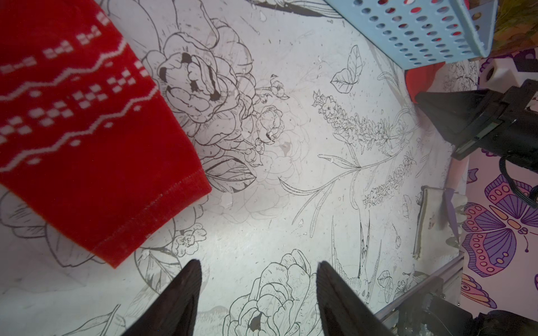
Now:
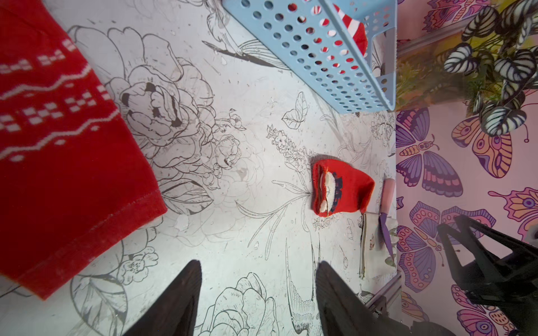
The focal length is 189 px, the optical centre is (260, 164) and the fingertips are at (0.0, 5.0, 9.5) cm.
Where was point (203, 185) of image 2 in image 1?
[245, 162]
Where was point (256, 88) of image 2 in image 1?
[300, 46]
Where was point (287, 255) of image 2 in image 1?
[333, 233]
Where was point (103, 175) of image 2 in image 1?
[149, 155]
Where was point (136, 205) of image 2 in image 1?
[182, 185]
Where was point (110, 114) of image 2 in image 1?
[150, 92]
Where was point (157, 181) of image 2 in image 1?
[199, 159]
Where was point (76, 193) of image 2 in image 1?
[128, 175]
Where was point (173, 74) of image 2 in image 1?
[209, 39]
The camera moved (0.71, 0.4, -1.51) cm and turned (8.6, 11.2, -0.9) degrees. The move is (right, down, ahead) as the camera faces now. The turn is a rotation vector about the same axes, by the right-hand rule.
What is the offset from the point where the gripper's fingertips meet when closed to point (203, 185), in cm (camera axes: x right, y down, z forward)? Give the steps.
In image 1: (245, 162)
Lens distortion: small
With the camera's turn undone = (245, 162) rotated by (-8.6, -11.2, 0.9) degrees = (206, 191)
Disparity in y = 191 - 185 = 6 px, too small to triangulate
Depth: about 16.4 cm
Right of the camera = (x - centre x) * depth / focal length = (203 - 260) * 16.4 / 189 = -4.9 cm
Down from the camera = (y - centre y) * depth / focal length = (185 - 164) * 16.4 / 189 = 1.8 cm
Offset = (right, down, depth) - fingertips = (-4.9, 1.8, 16.4) - (0.0, 5.0, 9.5) = (-4.9, -3.2, 6.9) cm
Would closing now pinch that exact spot? no
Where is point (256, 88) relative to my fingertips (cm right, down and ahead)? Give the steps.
In image 1: (300, 46)
Lens distortion: small
With the camera's turn undone = (300, 46) rotated by (-8.6, -11.2, 0.9) degrees = (262, 85)
Disparity in x = 262 - 256 = 6 px, too small to triangulate
Depth: about 21.1 cm
Right of the camera: about -0.4 cm
Down from the camera: about -8.0 cm
Offset = (right, down, depth) - fingertips = (-0.4, -8.0, 21.1) - (0.0, 5.0, 9.5) = (-0.4, -13.0, 11.6) cm
Would closing now pinch that exact spot? no
